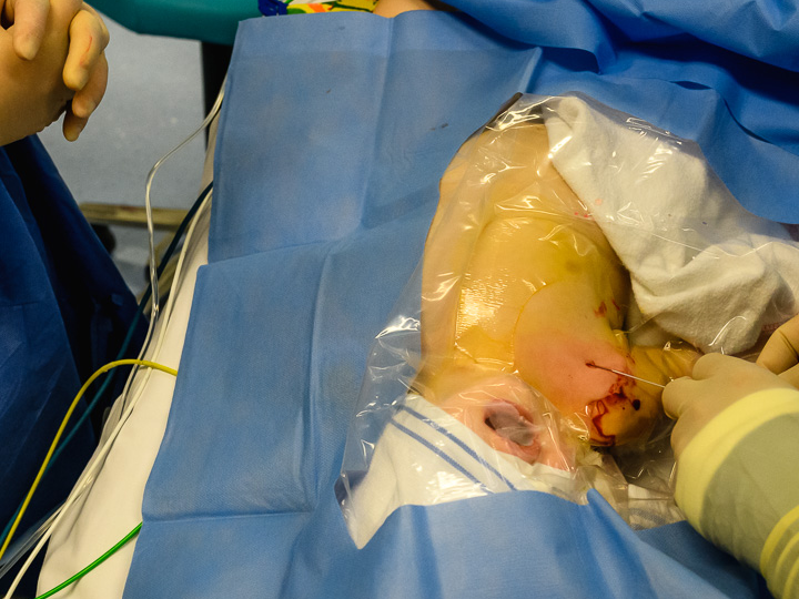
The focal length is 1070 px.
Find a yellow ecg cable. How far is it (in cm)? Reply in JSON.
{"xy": [48, 458], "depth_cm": 79.2}
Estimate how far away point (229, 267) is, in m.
0.788
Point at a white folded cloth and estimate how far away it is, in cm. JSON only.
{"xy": [680, 232], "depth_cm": 70.8}
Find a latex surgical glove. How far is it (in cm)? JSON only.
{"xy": [780, 481], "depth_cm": 56.0}
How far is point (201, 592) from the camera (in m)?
0.637
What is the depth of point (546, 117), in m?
0.752
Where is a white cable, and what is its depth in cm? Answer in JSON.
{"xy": [105, 445], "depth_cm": 77.2}
